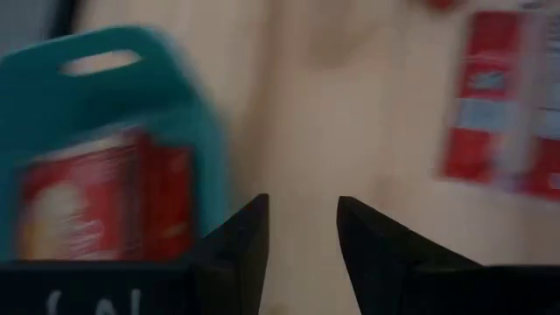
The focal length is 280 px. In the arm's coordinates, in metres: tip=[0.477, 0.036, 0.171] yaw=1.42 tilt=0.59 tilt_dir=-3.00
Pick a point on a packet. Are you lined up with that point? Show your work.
Packet: at (503, 105)
Where the gripper would land: (327, 216)
Gap right in the picture ≈ 0.167 m
Gap up in the picture ≈ 0.101 m
Picture right, in the arm's axes = (cos(yaw), sin(yaw)) = (cos(1.42), sin(1.42)) = (0.150, 0.989)
Picture up, in the arm's axes = (-sin(yaw), cos(yaw)) = (-0.989, 0.150)
Move = gap right × picture right + gap up × picture up = 0.167 × (0.150, 0.989) + 0.101 × (-0.989, 0.150) = (-0.075, 0.180) m
Target = tip + move = (0.477, 0.036) + (-0.075, 0.180) = (0.402, 0.216) m
Length of the move = √((-0.075)² + 0.180²) = 0.195 m
Lined up (within 0.02 m)? 0.195 ≥ 0.02, so no
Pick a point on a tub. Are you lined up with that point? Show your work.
Tub: at (52, 96)
Where the gripper would land: (327, 216)
Gap right in the picture ≈ -0.233 m
Gap up in the picture ≈ 0.102 m
Picture right, in the arm's axes = (cos(yaw), sin(yaw)) = (cos(1.42), sin(1.42)) = (0.150, 0.989)
Picture up, in the arm's axes = (-sin(yaw), cos(yaw)) = (-0.989, 0.150)
Move = gap right × picture right + gap up × picture up = -0.233 × (0.150, 0.989) + 0.102 × (-0.989, 0.150) = (-0.136, -0.215) m
Target = tip + move = (0.477, 0.036) + (-0.136, -0.215) = (0.341, -0.179) m
Length of the move = √((-0.136)² + (-0.215)²) = 0.254 m
Lined up (within 0.02 m)? 0.254 ≥ 0.02, so no
